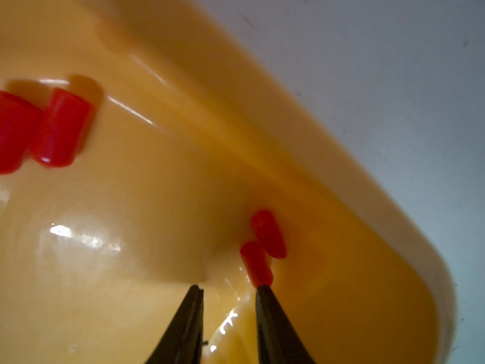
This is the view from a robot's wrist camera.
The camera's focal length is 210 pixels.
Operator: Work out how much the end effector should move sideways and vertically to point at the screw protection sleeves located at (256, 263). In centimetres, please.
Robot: 1.4 cm right, 0.8 cm up
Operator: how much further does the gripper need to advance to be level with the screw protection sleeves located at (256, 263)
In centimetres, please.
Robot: 1.0 cm
